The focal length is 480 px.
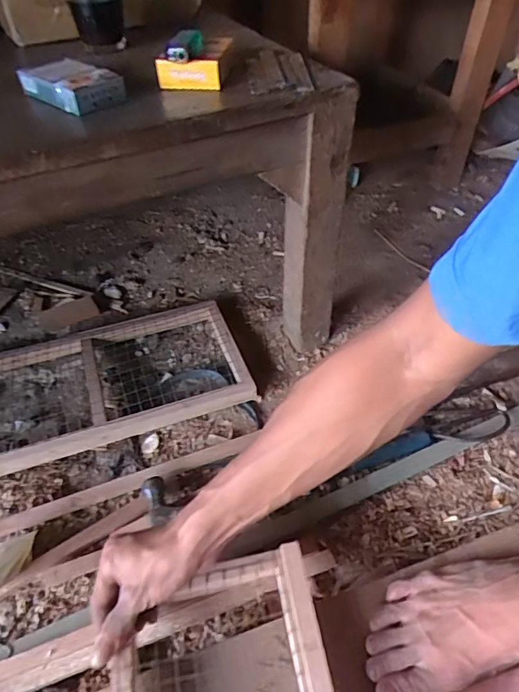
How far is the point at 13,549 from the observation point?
0.471 m

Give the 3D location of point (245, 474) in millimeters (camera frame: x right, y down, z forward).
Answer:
(-11, 101, 379)

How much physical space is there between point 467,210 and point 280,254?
39.3cm

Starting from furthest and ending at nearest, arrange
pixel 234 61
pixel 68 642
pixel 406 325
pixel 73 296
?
pixel 73 296, pixel 234 61, pixel 68 642, pixel 406 325

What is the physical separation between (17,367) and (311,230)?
17.92 inches

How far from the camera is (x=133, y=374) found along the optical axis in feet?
2.088

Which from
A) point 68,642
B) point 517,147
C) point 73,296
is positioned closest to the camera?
point 68,642

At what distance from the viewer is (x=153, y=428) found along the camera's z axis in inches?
24.41

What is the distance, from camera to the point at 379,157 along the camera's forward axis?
2.955 ft

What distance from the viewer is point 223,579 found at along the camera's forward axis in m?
0.431

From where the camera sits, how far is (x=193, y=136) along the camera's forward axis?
42.2 centimetres

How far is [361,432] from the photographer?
36.2 centimetres

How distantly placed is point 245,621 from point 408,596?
0.510 ft

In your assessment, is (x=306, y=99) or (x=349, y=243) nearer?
(x=306, y=99)

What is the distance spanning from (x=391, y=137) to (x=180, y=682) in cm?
87.9

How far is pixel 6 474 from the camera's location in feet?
1.903

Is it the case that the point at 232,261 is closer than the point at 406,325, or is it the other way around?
the point at 406,325

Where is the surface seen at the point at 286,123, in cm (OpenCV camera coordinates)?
(2.5, -20.9, 45.2)

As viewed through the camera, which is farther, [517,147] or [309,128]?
[517,147]

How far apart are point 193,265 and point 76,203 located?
44.6cm

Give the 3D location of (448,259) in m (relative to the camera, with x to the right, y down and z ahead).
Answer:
(0.122, -0.056, 0.310)

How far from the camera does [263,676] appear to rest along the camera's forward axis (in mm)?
406

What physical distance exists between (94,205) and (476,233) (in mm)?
319
